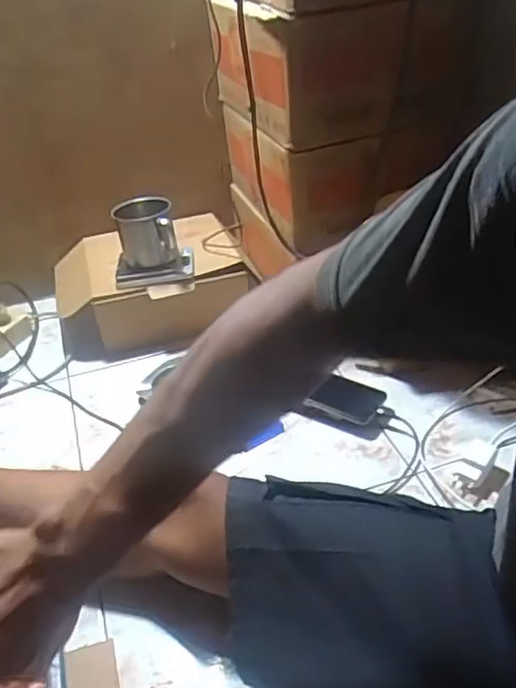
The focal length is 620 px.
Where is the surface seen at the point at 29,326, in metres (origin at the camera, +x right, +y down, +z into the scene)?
(-0.408, -0.031, 1.119)

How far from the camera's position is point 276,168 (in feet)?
3.057

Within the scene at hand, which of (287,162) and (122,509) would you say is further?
(287,162)

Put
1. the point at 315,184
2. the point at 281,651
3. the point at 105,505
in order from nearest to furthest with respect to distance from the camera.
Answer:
1. the point at 105,505
2. the point at 281,651
3. the point at 315,184

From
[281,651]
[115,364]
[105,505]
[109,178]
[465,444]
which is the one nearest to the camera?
[105,505]

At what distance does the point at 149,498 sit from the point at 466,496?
18.85 inches

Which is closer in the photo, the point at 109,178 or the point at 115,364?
the point at 115,364

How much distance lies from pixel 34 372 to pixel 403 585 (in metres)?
0.710

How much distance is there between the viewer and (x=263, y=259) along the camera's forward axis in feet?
3.954

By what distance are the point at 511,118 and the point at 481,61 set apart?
75.1 cm

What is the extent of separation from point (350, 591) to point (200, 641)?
0.181m

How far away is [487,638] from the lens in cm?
46.7

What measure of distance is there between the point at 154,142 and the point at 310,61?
55.9cm

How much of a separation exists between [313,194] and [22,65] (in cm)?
58.0

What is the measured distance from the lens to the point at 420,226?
1.083 feet

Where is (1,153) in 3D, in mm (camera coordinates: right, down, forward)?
(-479, -353, 1193)

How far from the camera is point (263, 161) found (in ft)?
3.121

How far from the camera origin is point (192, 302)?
1.022m

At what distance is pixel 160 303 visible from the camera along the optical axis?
101.0cm

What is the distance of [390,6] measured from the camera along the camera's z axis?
2.608 ft

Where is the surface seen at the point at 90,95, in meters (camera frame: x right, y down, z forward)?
(-0.305, -0.450, 1.173)

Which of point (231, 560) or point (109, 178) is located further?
point (109, 178)

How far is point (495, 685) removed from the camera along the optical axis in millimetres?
439
